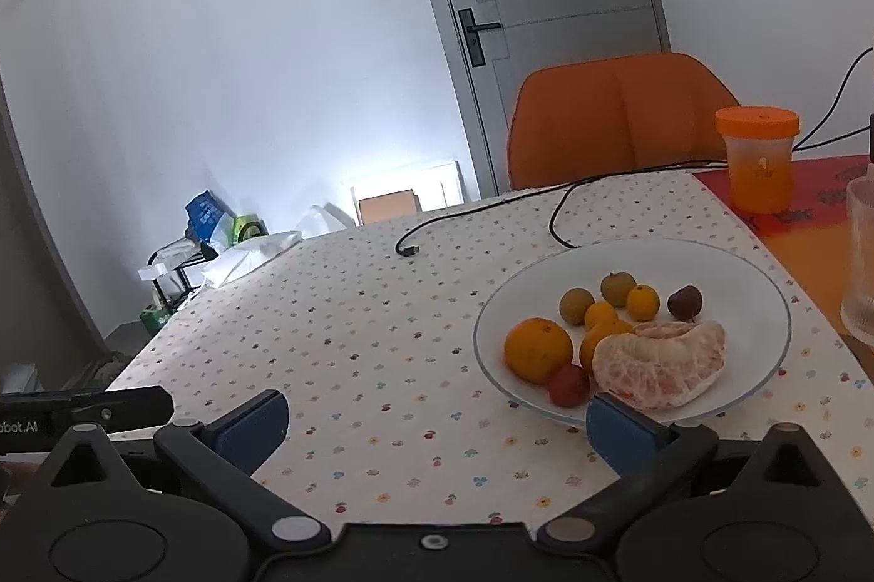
In a horizontally flipped copy of this photo, which side would the red fruit at (569,387) be on compared with the orange-lidded cup at (760,136), left or right? Right
Which direction should the red fruit at (569,387) be pushed, toward the camera or away from the camera, so it ends up the same distance from the lens as the orange-lidded cup at (760,136)? Away from the camera
If the aim is to nudge the orange-lidded cup at (760,136) so it ends up nearer the red fruit at (569,387), should the gripper contact the orange-lidded cup at (760,136) on its left or right side from the camera's perspective? Right
Between the white plate at (742,296) and the image centre, which has the smaller pixel x-coordinate, the centre or the object? The centre
